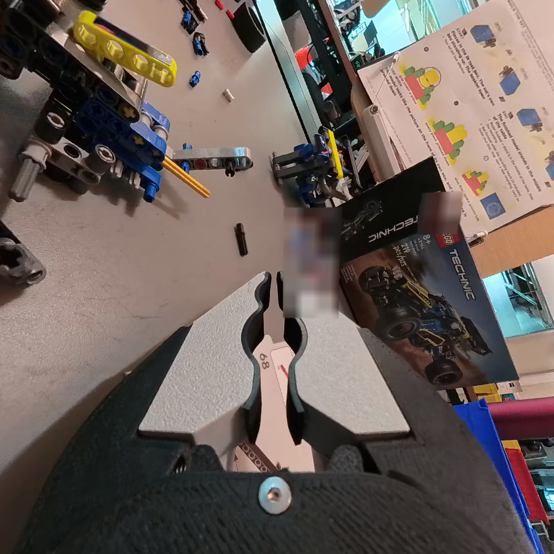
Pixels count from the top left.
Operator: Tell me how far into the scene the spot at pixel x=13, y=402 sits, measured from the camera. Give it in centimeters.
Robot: about 7.8 centimeters
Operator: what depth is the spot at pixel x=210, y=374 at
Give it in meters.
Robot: about 0.075 meters
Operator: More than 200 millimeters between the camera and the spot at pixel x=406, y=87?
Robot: yes
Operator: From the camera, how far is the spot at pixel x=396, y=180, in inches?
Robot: about 12.7 inches
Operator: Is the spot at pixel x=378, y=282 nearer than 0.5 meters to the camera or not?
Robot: yes
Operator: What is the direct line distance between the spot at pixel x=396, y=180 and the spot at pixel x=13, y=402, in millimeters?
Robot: about 351 millimeters
